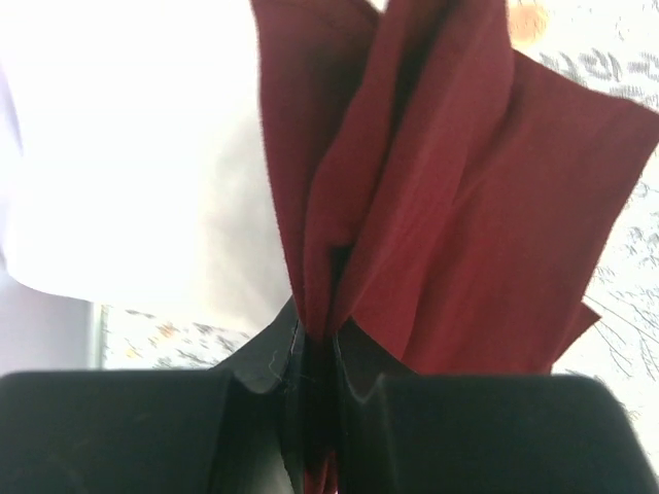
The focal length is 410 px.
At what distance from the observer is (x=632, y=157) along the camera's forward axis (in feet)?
0.78

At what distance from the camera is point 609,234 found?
24.8 cm

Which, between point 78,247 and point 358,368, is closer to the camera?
point 358,368

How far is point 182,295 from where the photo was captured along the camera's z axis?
29.3 centimetres

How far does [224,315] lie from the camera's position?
29.9 cm

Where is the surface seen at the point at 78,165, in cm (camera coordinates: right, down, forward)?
(-17.1, -6.0, 28.2)

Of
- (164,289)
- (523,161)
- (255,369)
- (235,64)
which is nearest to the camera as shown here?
(255,369)

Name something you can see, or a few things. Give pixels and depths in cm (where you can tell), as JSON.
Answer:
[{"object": "maroon t-shirt", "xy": [453, 227]}, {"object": "white t-shirt", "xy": [135, 175], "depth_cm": 27.6}]

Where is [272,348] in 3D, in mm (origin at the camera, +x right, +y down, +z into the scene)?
(-11, 22, 90)

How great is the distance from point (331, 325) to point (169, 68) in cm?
22.6

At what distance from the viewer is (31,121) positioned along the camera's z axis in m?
0.28

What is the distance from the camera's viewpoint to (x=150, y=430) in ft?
0.10

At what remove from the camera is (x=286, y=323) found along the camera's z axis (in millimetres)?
107

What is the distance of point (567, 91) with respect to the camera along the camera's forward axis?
0.746 feet

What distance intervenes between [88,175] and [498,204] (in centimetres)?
27.1

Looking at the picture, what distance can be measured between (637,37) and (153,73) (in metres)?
0.30

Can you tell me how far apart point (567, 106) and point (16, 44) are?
35.1 cm

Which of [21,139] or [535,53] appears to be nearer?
[535,53]
